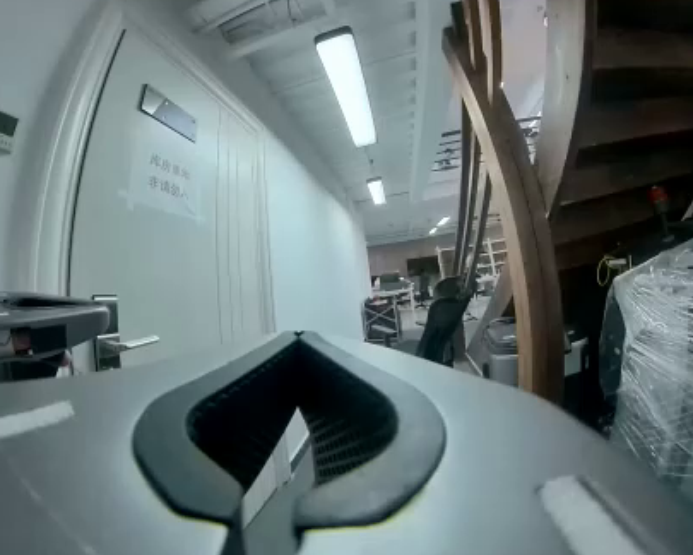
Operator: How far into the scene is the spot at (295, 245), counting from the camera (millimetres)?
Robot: Looks like 1724 millimetres.
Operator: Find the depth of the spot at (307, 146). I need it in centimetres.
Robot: It's 220.8 centimetres away.
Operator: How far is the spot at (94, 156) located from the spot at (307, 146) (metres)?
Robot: Approximately 2.049 metres.
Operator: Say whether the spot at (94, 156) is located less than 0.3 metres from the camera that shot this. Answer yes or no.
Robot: No.
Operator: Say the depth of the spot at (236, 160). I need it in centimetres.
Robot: That's 107.0 centimetres.
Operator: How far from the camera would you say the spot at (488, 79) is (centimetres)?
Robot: 84.9 centimetres or so.
